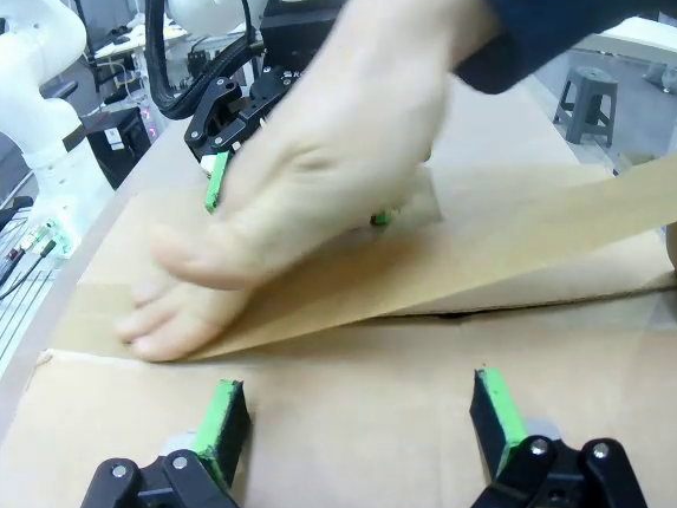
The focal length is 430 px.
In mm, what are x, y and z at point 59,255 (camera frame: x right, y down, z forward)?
(-477, 0, 634)

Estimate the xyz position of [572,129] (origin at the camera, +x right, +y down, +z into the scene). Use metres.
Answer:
(1.290, -0.695, 2.078)

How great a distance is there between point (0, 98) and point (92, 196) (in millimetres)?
241

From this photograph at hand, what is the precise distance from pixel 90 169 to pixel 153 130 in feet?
5.160

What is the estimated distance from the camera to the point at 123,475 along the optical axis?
0.316 feet

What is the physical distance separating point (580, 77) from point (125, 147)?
2314 millimetres

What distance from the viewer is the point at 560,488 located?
9.3 cm

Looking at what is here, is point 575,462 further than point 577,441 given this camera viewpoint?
No

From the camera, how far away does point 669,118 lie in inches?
88.34

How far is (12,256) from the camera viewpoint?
652 mm

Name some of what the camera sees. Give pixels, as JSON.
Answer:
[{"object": "tape", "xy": [528, 236]}]

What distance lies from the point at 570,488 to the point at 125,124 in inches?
83.34

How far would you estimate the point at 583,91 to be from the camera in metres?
1.936

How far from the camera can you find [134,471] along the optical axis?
0.098 meters

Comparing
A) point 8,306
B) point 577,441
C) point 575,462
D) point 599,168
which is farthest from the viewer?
point 8,306

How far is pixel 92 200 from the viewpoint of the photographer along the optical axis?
64.7cm

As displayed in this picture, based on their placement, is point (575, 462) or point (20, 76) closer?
point (575, 462)

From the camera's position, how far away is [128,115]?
6.012 feet
